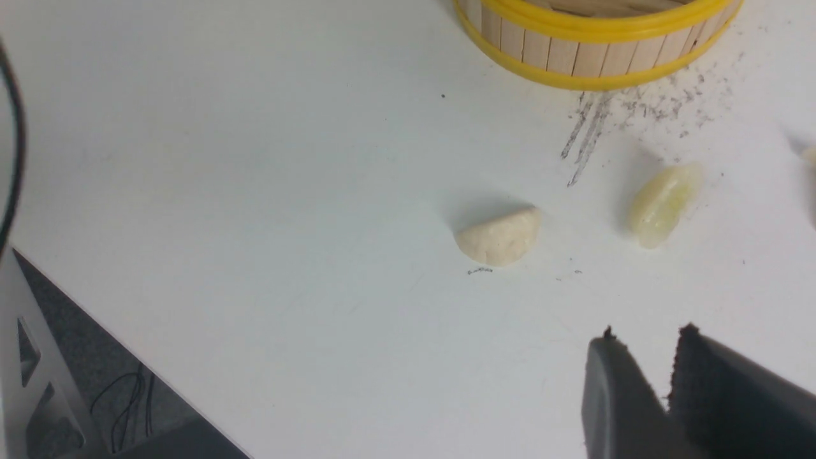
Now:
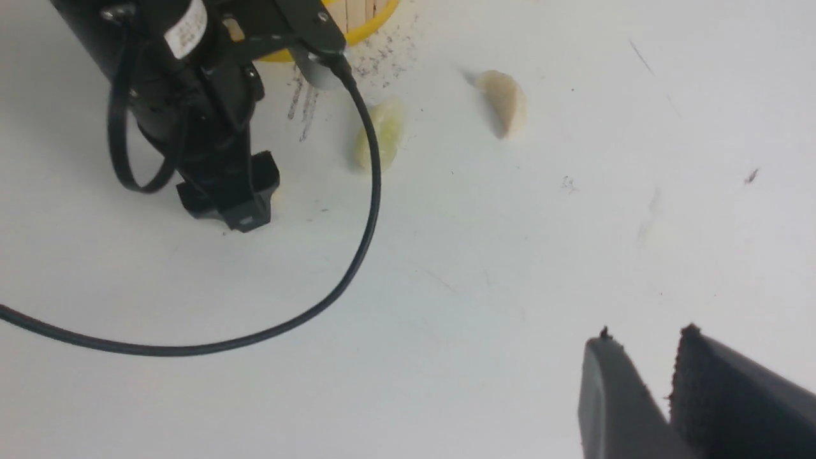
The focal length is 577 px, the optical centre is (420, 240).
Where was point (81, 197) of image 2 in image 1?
[346, 201]
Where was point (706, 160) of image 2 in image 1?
out of view
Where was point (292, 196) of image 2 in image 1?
[547, 248]
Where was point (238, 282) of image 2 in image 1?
[471, 328]
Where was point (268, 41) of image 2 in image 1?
moved
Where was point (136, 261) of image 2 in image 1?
[381, 278]
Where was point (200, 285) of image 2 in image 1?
[434, 321]
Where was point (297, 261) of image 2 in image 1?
[535, 323]
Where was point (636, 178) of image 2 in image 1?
out of view
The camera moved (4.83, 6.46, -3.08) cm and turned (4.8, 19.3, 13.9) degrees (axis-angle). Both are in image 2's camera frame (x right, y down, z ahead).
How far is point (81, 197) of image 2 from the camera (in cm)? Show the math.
In image 1: (346, 201)
Lens distortion: small
Without the rotation = (346, 201) rotated by (-4.8, -19.3, -13.9) degrees = (131, 294)
Parallax in y = 294 - 197 = 97 px
Pixels from centre = 294 - 240 = 54 px
Depth = (focal length * move down - pixels from centre * move ahead) / parallax = (577 * 6.46 - 54 * (-3.08)) / 97 = (3727.42 - (-166.32)) / 97 = 3893.74 / 97 = 40.1 cm
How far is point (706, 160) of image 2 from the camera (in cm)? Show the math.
In image 1: out of view, so can't triangulate
Depth by eye ≈ 46.8 cm
